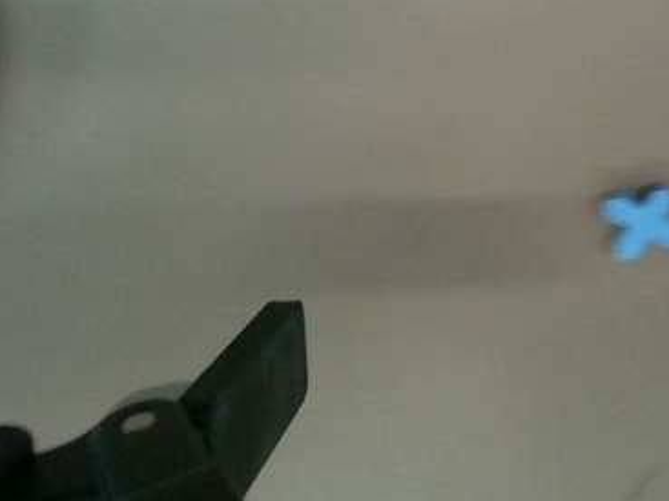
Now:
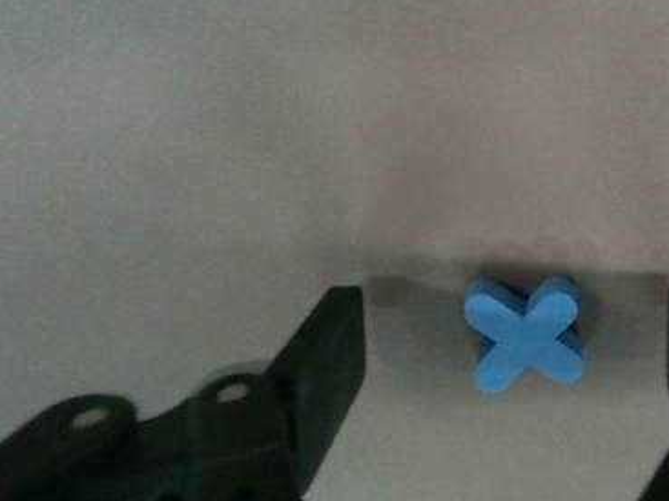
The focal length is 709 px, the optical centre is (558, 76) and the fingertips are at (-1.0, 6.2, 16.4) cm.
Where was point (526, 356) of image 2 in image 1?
[649, 233]
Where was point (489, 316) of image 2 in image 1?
[622, 210]
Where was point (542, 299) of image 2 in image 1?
[655, 195]
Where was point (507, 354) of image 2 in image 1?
[636, 233]
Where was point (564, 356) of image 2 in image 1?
out of view
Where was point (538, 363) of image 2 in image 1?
[657, 237]
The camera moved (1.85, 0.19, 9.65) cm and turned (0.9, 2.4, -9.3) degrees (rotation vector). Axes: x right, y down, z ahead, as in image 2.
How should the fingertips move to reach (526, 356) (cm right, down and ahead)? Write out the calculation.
Match in image 1: (649, 233)
Lens distortion: small
With the camera's turn undone = (649, 233) rotated by (-0.9, -2.4, 9.3) degrees = (592, 254)
Disparity in y = 254 - 356 = -102 px
Pixels from centre = 254 - 76 = 178 px
Depth = (focal length × move down - pixels from centre × move ahead) / disparity = (709 × 0.19 - 178 × 9.65) / (-102) = (134.71 - 1717.7) / (-102) = -1582.99 / (-102) = 15.5 cm
Right of the camera = (x - centre x) × depth / focal length = (526 - 558) × 15.5 / 709 = -0.7 cm
Down from the camera = (y - centre y) × depth / focal length = (356 - 76) × 15.5 / 709 = 6.1 cm
Offset = (right, down, depth) - fingertips = (-0.7, 6.1, 15.5) - (-1.0, 6.2, 16.4) = (0.3, -0.1, -0.9) cm
Between the fingers? yes
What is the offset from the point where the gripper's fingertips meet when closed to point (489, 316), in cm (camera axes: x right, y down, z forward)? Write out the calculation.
Match in image 1: (622, 210)
Lens distortion: small
With the camera's turn undone = (622, 210) rotated by (-0.9, -2.4, 9.3) degrees = (569, 227)
Disparity in y = 227 - 316 = -89 px
Pixels from centre = 227 - 76 = 151 px
Depth = (focal length × move down - pixels from centre × move ahead) / disparity = (709 × 0.19 - 151 × 9.65) / (-89) = (134.71 - 1457.15) / (-89) = -1322.44 / (-89) = 14.9 cm
Right of the camera = (x - centre x) × depth / focal length = (489 - 558) × 14.9 / 709 = -1.5 cm
Down from the camera = (y - centre y) × depth / focal length = (316 - 76) × 14.9 / 709 = 5.0 cm
Offset = (right, down, depth) - fingertips = (-1.5, 5.0, 14.9) - (-1.0, 6.2, 16.4) = (-0.5, -1.2, -1.5) cm
Between the fingers? maybe
